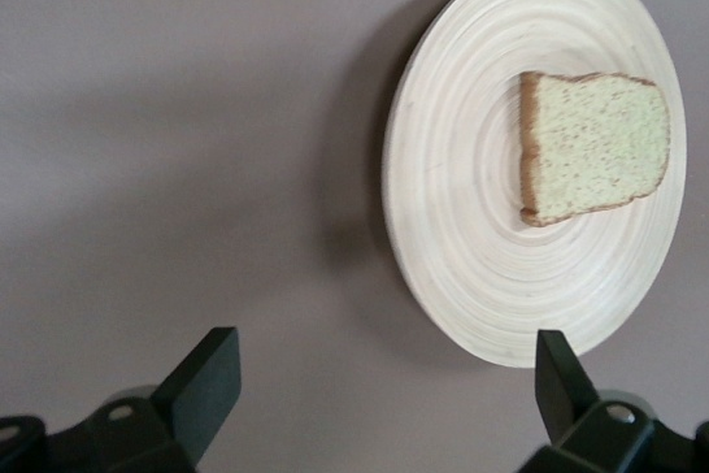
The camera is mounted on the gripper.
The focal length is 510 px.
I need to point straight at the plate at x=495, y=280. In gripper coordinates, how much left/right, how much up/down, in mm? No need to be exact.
66 mm right, then 38 mm down.
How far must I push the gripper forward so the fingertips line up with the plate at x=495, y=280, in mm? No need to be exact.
About 208 mm.
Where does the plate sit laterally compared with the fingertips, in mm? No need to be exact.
66 mm right.
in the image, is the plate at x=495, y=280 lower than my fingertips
No.
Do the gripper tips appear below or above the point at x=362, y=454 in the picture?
Above.
